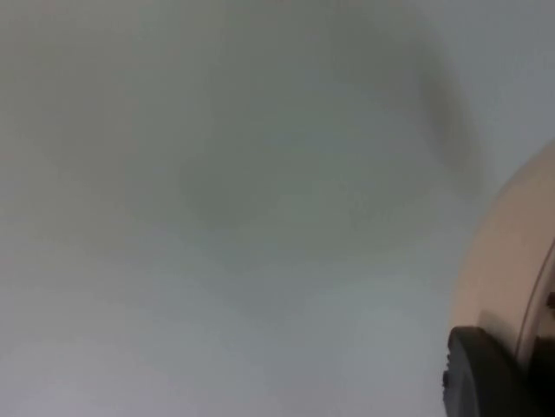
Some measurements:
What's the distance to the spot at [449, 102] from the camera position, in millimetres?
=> approximately 281 mm
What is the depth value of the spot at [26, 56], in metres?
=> approximately 0.256 m
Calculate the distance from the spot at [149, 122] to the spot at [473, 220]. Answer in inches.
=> approximately 7.0 in
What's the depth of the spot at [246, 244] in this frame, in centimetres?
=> approximately 27.8 cm
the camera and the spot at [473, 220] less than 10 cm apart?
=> no
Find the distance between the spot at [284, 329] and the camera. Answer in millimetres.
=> approximately 285 mm
